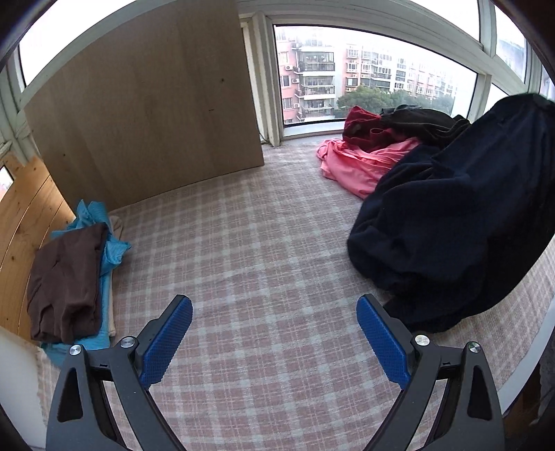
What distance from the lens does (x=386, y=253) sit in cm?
23.4

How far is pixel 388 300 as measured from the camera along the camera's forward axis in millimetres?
250

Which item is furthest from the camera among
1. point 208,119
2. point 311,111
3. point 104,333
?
point 311,111

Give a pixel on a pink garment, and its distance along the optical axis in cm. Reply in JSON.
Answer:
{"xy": [357, 166], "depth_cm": 38.1}

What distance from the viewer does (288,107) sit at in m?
0.48

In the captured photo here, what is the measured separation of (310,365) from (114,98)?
0.54m

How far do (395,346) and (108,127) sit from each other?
51.5 cm

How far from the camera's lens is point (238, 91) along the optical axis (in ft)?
1.06

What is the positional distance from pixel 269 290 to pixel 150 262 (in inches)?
8.53

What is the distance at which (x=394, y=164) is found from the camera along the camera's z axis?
305mm

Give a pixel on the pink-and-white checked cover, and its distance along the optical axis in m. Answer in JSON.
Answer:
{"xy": [263, 243], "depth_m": 0.328}

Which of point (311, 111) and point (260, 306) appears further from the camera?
point (311, 111)

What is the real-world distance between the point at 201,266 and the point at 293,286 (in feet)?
0.47

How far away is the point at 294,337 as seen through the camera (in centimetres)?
24.0

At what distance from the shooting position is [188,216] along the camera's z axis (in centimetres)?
38.1

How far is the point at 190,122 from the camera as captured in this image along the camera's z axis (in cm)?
34.5

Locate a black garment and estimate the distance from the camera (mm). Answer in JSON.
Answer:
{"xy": [427, 121], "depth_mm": 317}

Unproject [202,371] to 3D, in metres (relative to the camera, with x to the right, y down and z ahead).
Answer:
(-0.092, 0.172, 0.219)

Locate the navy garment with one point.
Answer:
(451, 215)

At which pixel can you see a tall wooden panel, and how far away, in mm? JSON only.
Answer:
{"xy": [145, 114], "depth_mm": 304}

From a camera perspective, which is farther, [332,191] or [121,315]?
[332,191]

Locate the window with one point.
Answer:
(375, 72)

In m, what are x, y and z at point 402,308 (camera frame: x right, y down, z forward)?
(0.161, 0.092, 0.224)
